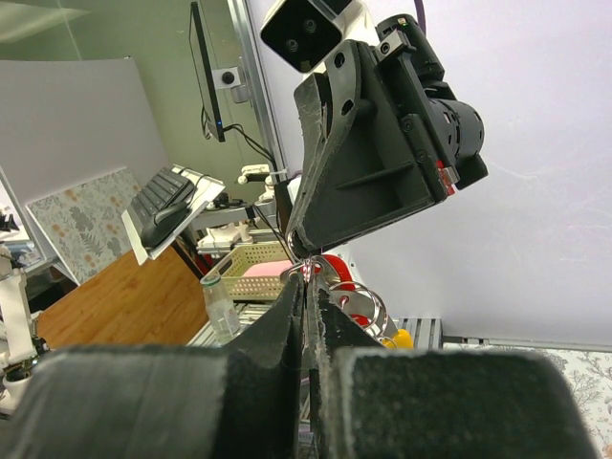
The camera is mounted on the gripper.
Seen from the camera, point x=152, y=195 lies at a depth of 82.0 cm.
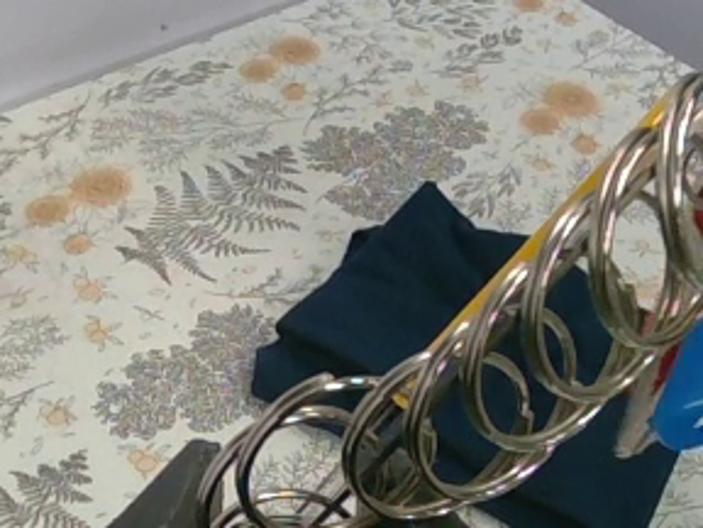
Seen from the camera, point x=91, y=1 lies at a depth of 72.5 cm.
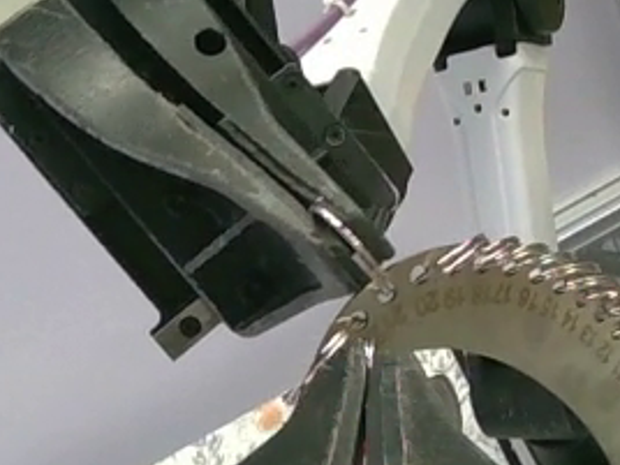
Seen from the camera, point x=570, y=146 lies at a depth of 88.9 cm.
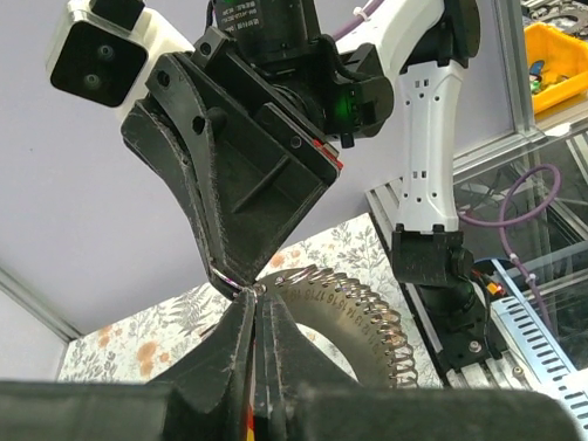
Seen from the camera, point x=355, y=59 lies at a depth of 35.5 cm.
